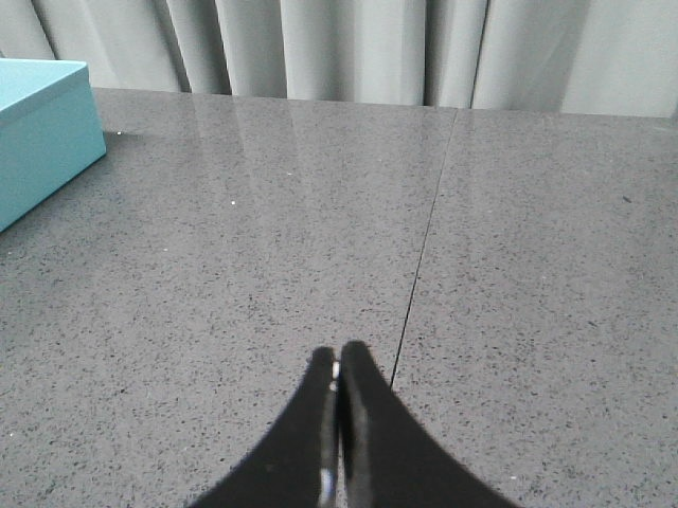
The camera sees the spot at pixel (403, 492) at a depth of 6.3cm.
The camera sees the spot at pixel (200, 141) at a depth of 62.2cm.
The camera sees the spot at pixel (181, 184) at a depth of 54.3cm.
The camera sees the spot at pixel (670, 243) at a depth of 42.5cm.
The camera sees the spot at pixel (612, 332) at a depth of 35.2cm.
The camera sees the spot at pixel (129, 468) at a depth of 29.2cm.
